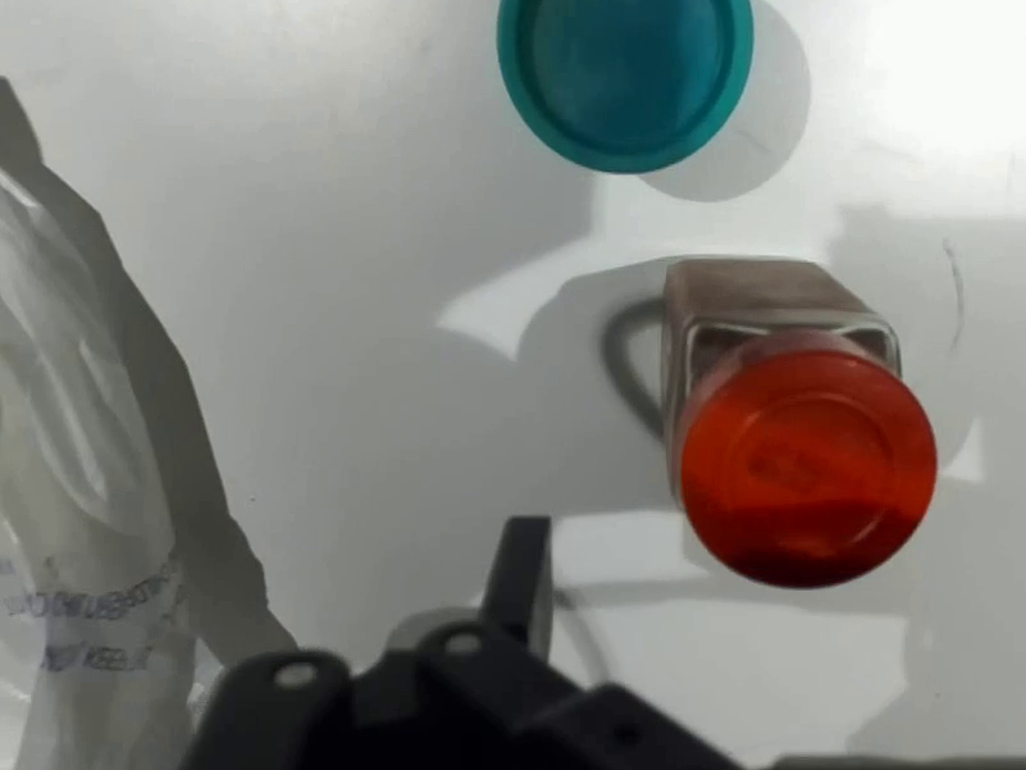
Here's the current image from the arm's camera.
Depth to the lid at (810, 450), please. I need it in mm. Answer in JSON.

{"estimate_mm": 156}

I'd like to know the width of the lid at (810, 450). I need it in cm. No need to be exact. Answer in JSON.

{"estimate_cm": 4}

